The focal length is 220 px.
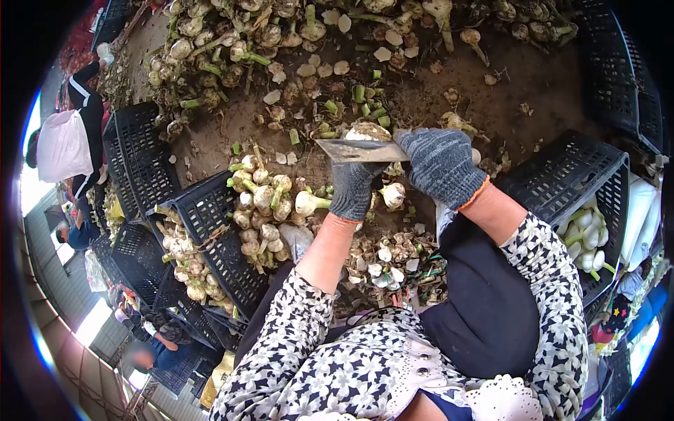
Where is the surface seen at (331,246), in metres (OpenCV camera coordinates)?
(-0.027, 0.045, 0.283)

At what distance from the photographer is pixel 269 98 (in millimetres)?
449

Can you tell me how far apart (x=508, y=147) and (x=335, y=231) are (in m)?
0.455

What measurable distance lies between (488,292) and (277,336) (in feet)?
0.841

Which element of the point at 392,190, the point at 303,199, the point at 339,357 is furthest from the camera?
the point at 303,199

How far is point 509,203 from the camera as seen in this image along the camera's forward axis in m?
0.201

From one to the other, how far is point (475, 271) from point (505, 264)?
43 mm

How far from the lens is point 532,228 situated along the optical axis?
0.612 feet

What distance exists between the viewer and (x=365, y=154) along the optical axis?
8.28 inches

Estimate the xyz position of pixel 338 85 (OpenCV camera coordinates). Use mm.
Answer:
(-29, -270, 403)

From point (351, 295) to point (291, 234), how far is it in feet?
1.016

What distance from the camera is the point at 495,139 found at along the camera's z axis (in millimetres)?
401

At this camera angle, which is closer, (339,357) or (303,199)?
(339,357)

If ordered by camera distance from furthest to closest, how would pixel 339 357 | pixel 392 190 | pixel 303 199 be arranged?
pixel 303 199, pixel 392 190, pixel 339 357

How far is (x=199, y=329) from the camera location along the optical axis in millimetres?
1107

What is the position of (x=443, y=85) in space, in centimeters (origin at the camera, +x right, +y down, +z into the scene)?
(19.7, -27.4, 37.4)

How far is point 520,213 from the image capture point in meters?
0.196

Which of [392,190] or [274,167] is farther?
[274,167]

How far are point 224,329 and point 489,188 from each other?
1259mm

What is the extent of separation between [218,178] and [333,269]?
45.8cm

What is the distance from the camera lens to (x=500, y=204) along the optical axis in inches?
7.89

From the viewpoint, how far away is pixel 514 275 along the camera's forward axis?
0.652ft
